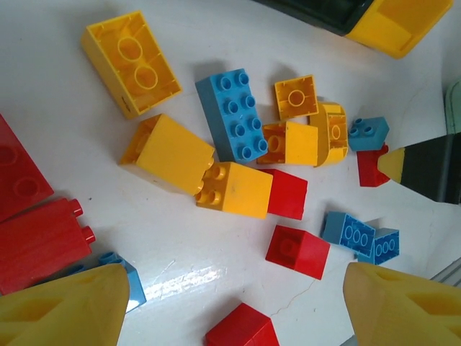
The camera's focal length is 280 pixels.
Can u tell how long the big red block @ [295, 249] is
approx. 4.8 centimetres
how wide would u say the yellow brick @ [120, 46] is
approx. 3.5 centimetres
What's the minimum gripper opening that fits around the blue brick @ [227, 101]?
approx. 3.5 centimetres
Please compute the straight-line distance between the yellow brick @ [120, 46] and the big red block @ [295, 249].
approx. 18.3 centimetres
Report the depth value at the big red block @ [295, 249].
approx. 22.2 centimetres
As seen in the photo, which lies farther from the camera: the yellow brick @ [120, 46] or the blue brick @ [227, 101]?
the blue brick
